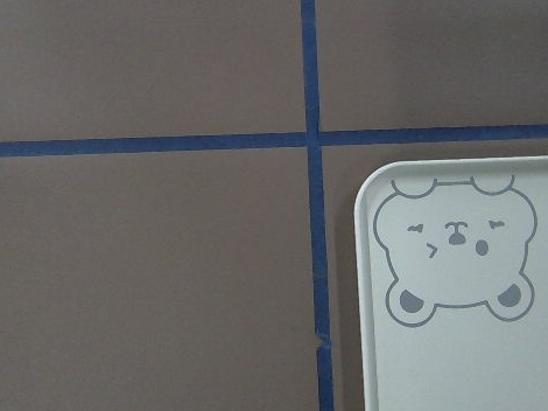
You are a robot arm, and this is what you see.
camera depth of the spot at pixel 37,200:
0.35 meters
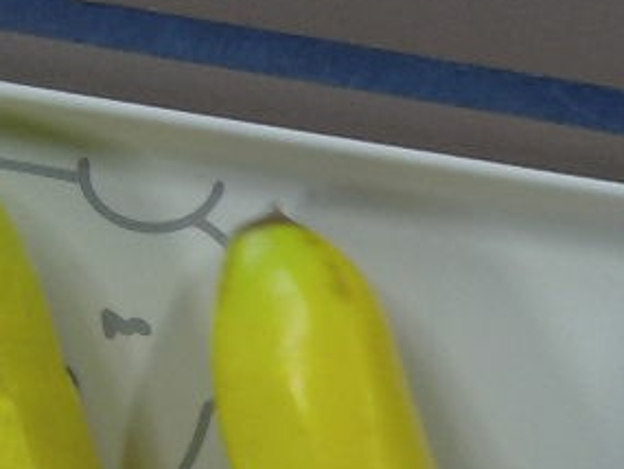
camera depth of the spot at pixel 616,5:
0.21 meters
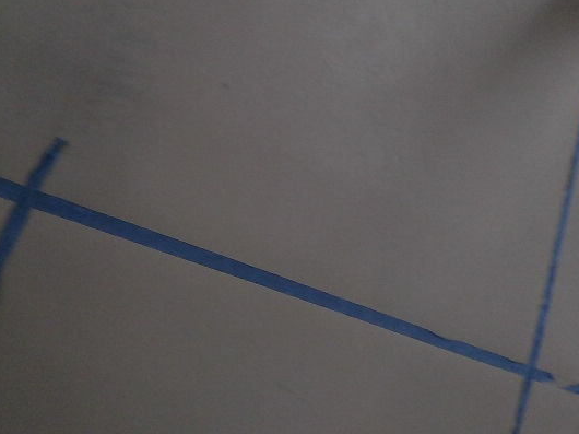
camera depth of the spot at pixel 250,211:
0.33 meters
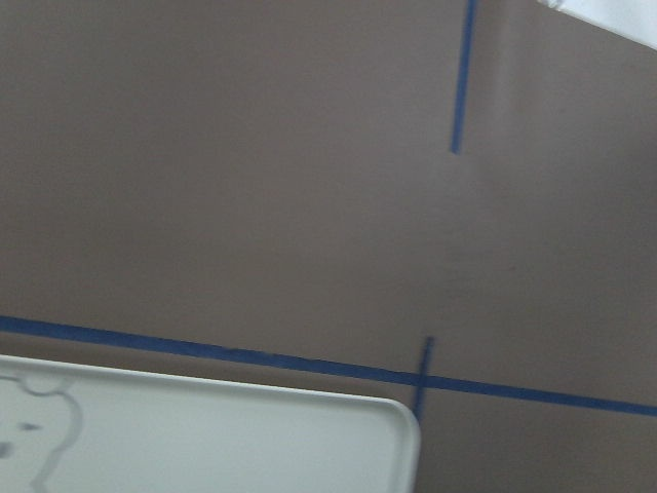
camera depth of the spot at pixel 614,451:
0.43 meters
